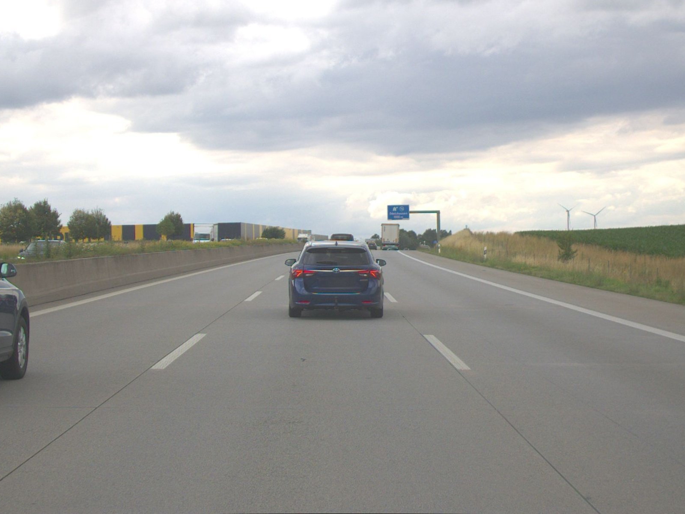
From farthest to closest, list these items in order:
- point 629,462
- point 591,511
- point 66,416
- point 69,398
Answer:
point 69,398 → point 66,416 → point 629,462 → point 591,511

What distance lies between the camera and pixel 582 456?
1032 centimetres

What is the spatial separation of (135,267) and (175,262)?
34.4 feet

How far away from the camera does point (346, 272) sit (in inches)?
990

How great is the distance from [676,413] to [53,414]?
17.7 feet

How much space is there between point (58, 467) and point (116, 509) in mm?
1487

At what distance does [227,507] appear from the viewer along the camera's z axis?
8201 millimetres

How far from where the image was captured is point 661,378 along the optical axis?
1603 centimetres

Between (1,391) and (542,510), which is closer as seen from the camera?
(542,510)

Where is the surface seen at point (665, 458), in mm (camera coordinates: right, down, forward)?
(2238, 1391, 10180)

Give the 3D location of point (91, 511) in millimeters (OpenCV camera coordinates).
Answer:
(-1383, 1391, 8077)

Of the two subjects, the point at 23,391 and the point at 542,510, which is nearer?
the point at 542,510

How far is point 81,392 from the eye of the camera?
556 inches

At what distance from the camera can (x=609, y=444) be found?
35.4 ft

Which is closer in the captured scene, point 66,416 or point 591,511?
point 591,511

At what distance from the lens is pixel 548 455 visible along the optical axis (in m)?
10.3

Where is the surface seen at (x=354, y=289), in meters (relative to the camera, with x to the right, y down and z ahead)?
(0.20, 0.55, 24.91)

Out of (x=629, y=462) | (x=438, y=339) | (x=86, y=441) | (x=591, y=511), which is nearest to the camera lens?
(x=591, y=511)

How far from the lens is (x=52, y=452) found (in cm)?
1021

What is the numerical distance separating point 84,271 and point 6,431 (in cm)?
2570

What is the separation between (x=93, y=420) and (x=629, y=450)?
14.3 feet

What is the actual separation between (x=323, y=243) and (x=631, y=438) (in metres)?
14.8

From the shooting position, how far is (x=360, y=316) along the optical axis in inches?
1088
